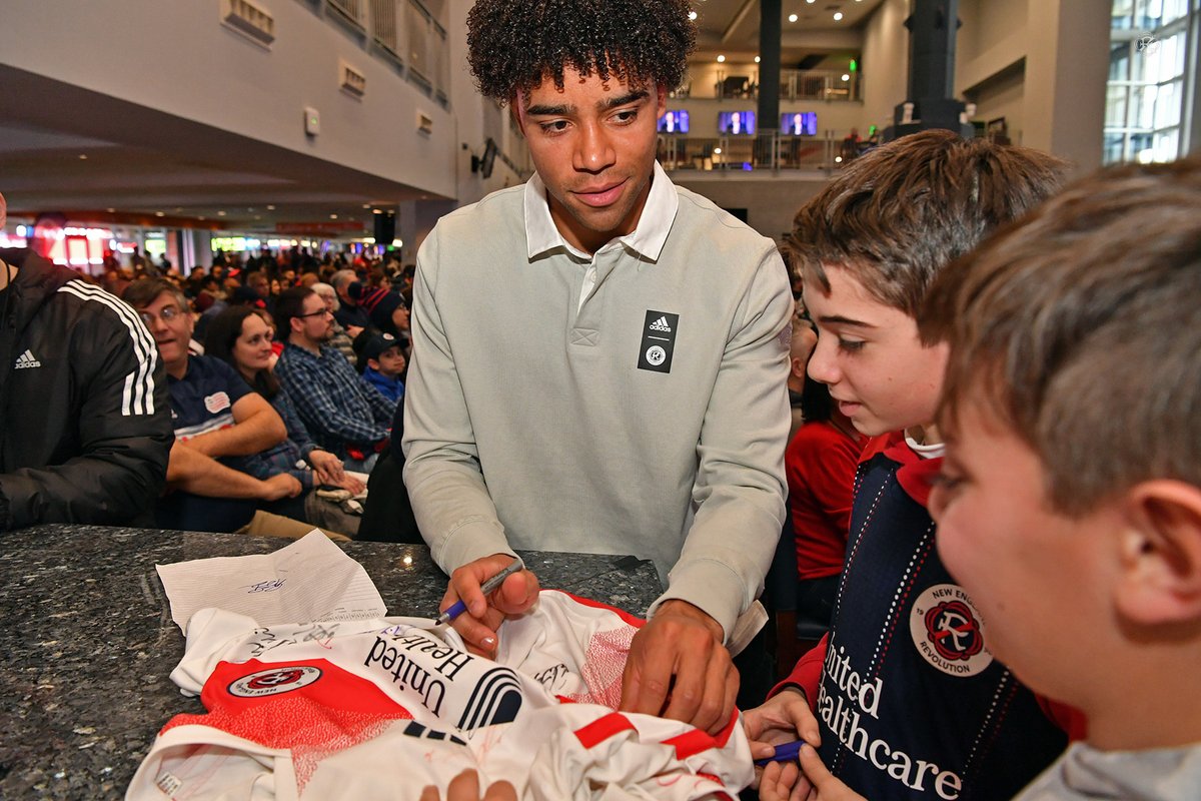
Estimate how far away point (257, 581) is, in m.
1.251
